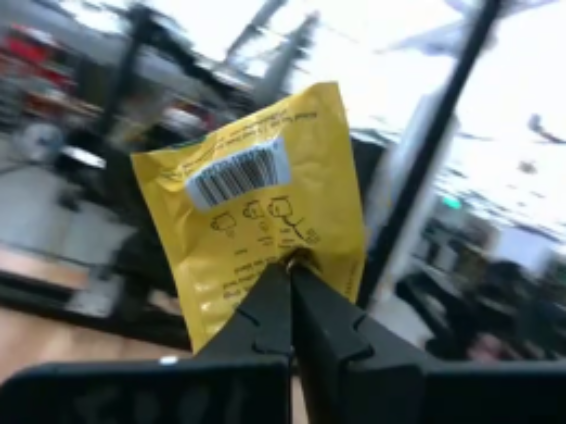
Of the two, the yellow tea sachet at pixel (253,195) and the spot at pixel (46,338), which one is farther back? spot at pixel (46,338)
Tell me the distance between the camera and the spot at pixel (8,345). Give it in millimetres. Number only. 436
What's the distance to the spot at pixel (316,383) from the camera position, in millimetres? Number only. 78
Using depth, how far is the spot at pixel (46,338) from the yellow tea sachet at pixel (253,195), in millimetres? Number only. 507
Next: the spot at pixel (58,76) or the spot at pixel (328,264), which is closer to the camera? spot at pixel (328,264)
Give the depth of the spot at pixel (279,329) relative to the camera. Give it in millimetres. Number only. 69
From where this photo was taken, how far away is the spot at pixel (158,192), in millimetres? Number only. 119
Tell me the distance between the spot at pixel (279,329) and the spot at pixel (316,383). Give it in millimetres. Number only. 18
